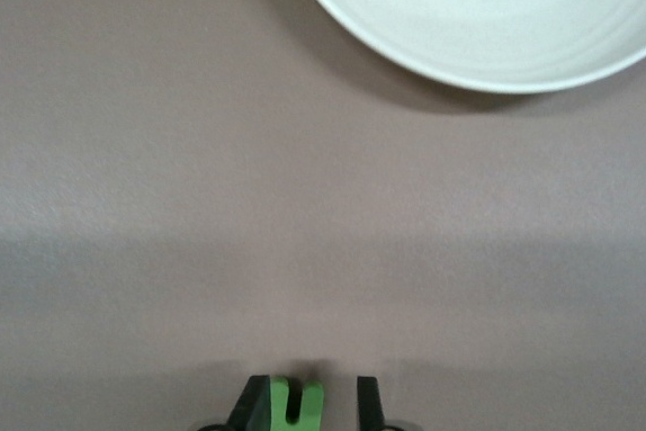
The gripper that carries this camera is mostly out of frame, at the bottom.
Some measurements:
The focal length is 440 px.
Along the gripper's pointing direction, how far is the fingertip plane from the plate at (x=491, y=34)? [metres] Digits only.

0.035

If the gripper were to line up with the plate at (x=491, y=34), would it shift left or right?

right

